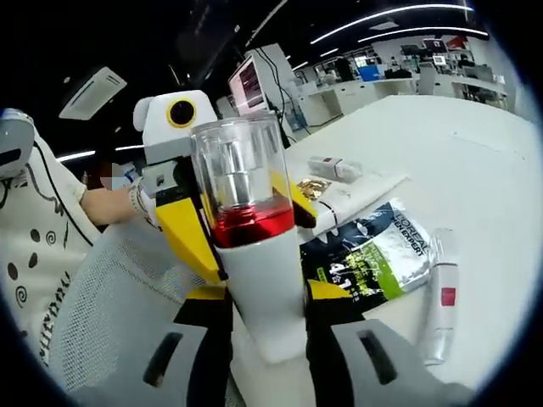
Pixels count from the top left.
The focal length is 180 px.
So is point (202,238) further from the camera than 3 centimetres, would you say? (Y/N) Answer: Y.
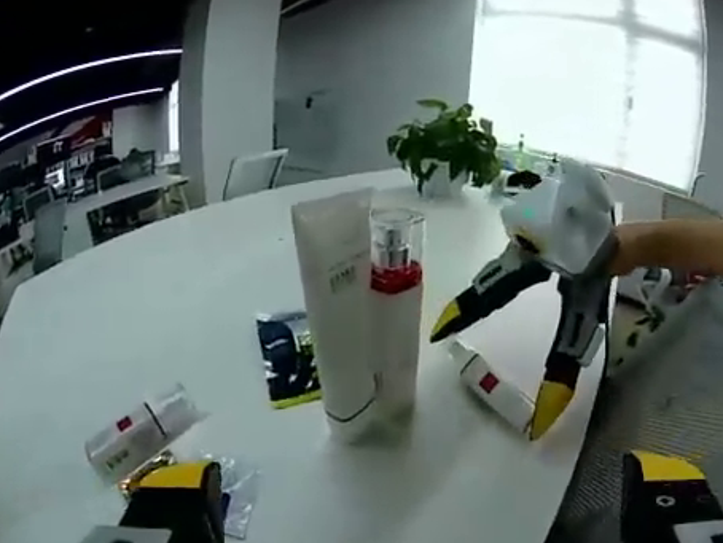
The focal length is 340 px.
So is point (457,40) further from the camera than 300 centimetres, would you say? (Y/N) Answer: N.
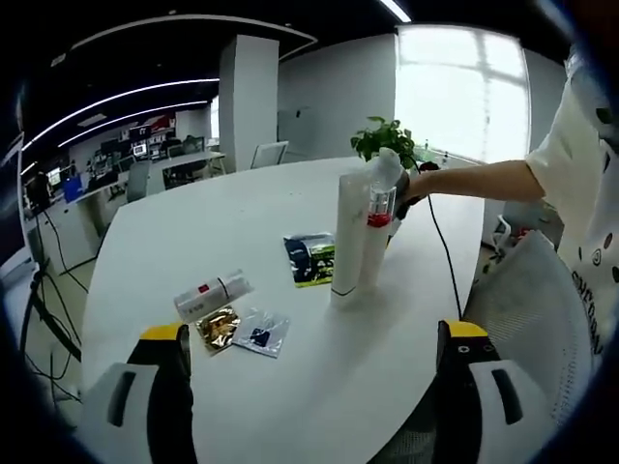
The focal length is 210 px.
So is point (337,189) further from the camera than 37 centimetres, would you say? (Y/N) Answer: Y.
